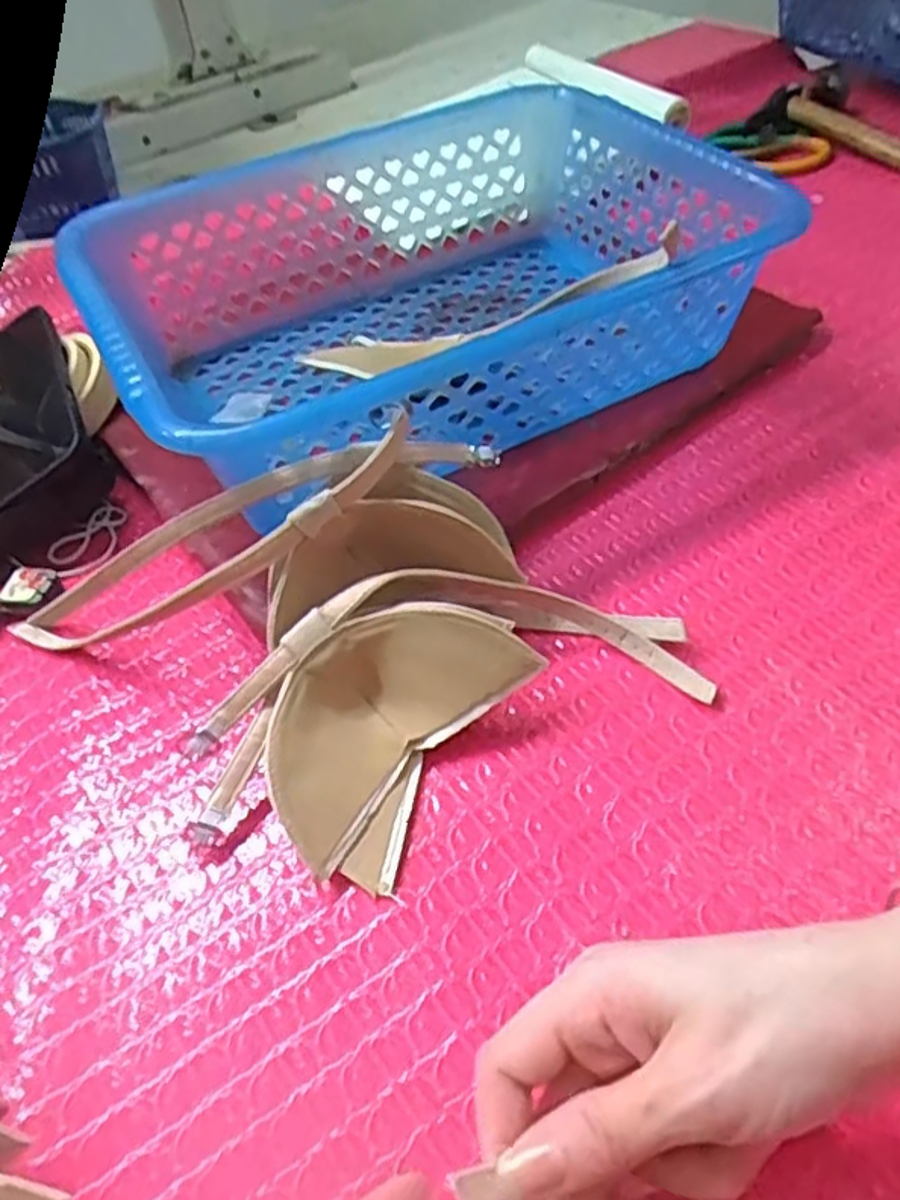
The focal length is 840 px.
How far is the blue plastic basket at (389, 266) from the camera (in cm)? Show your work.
Edges: (118, 390), (802, 195)
True size ≈ 41.8 cm
Apparent size = √((802 - 118)² + (390 - 195)²) = 711 px
Depth = focal length × true size / apparent size = 840 × 41.8 / 711 = 49.4 cm
